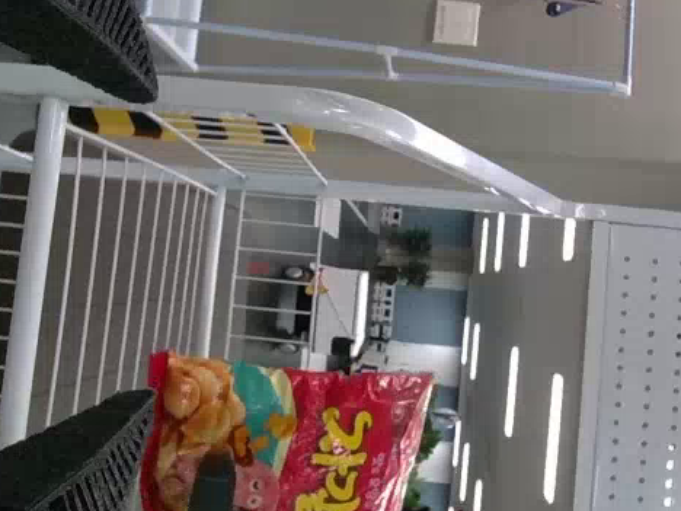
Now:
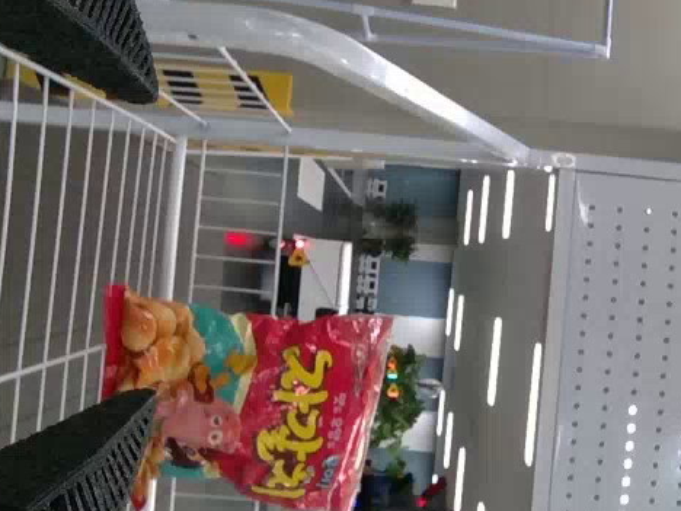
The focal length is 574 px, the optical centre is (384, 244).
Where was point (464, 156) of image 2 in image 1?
[499, 208]
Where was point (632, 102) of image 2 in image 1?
[653, 137]
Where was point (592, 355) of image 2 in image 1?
[629, 408]
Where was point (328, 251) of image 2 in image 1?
[344, 280]
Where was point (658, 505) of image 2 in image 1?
out of view
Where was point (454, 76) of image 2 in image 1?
[475, 112]
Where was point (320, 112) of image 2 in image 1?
[342, 148]
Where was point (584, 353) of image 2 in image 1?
[620, 405]
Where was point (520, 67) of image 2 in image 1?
[540, 104]
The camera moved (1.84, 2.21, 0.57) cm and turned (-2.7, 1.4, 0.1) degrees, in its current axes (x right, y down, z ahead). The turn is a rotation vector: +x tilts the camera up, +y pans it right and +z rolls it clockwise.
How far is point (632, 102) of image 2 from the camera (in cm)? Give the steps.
Match in image 1: (653, 137)
Lens distortion: small
With the camera's turn undone = (653, 137) rotated by (2.7, -1.4, -0.1) degrees = (638, 110)
Shift in y = 110 − 102 = 8 px, too small to triangulate
Depth ≈ 150.7 cm
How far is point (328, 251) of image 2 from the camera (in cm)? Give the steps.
Match in image 1: (344, 280)
Lens distortion: small
With the camera's turn undone = (344, 280) rotated by (2.7, -1.4, -0.1) degrees = (330, 253)
Shift in x = 330 − 328 = 2 px, too small to triangulate
Depth ≈ 486.3 cm
